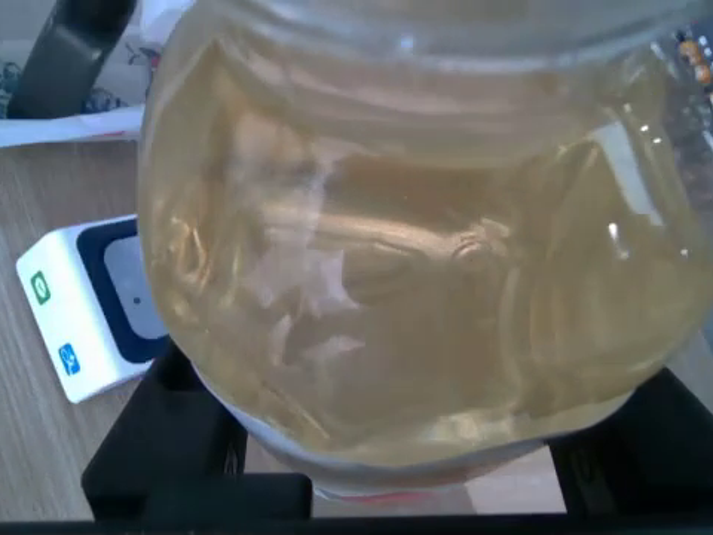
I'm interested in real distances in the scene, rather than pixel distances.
The spot at x=18, y=42 and the spot at x=72, y=79 sit about 9.8cm from each other.
From the lens, the spot at x=48, y=384 is about 28.1cm away.
The spot at x=72, y=79 appears at a camera distance of 28.7cm.
The spot at x=79, y=113 lies at roughly 31.3cm from the camera.
From the lens, the spot at x=69, y=314 is about 26.3cm away.
The camera is separated from the spot at x=18, y=42 by 33.7cm.
The spot at x=76, y=146 lies at roughly 34.7cm from the camera.
The spot at x=8, y=205 lies at roughly 29.9cm from the camera.
